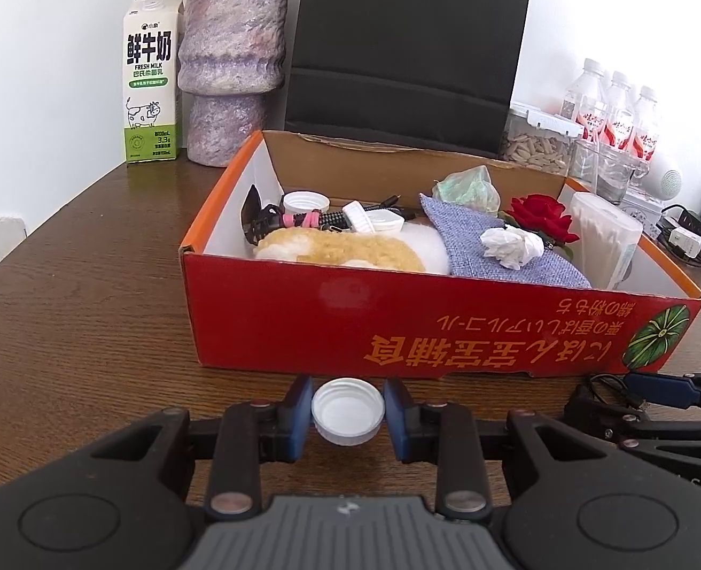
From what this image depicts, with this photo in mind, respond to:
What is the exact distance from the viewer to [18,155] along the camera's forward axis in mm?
534

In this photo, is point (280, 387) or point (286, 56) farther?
point (286, 56)

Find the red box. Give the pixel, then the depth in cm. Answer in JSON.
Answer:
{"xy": [406, 325], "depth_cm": 18.5}

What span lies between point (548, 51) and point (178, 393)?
0.614 meters

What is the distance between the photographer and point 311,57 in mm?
392

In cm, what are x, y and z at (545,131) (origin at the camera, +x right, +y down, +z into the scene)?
(24.1, -19.0, 42.5)

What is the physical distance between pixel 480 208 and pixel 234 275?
0.814 feet

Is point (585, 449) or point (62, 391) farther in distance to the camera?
point (62, 391)

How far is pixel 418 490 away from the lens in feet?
0.518

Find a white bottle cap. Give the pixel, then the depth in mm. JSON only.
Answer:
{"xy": [347, 409], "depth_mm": 131}

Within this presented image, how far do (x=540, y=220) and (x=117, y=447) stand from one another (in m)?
0.273

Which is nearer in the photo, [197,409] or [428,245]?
[197,409]

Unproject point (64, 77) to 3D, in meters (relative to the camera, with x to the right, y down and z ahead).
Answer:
(-0.473, -0.344, 0.467)

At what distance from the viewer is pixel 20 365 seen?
0.569 ft

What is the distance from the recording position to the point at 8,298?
0.217 meters

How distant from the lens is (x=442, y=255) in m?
0.235

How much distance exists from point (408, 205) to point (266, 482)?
0.306m

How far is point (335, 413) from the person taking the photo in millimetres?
130

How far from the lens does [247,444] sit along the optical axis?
7.8 cm

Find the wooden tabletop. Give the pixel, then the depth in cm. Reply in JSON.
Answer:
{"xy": [85, 305], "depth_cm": 22.6}
